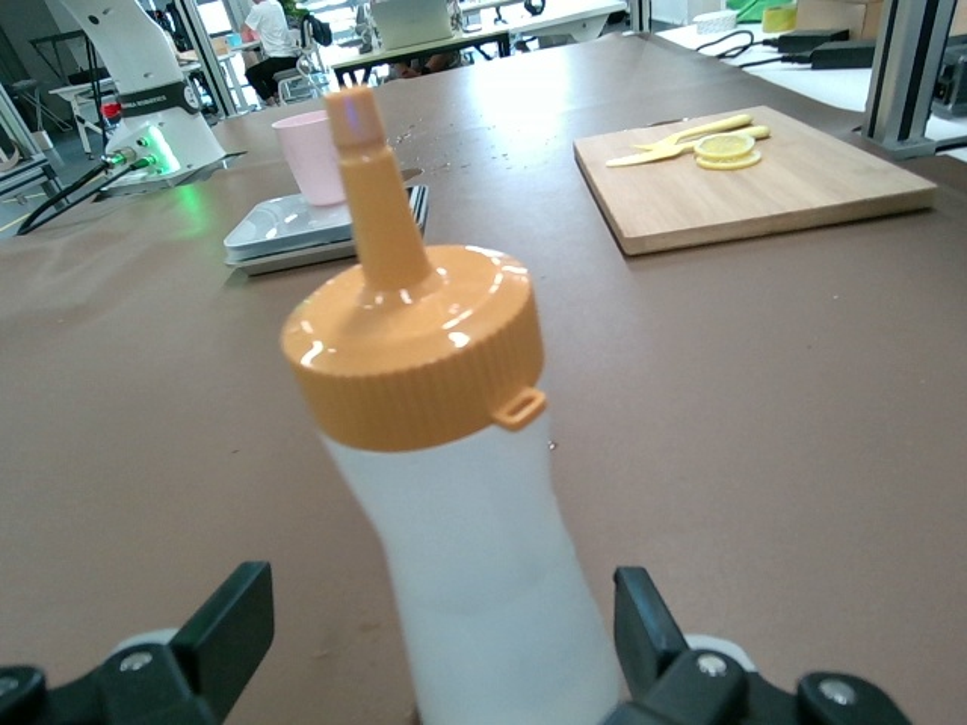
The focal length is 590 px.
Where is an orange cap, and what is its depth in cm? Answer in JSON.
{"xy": [414, 351], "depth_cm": 10.2}
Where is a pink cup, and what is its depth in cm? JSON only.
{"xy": [310, 154], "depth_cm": 57.3}
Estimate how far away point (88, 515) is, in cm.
32.7
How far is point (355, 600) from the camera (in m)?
0.25
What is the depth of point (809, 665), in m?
0.20
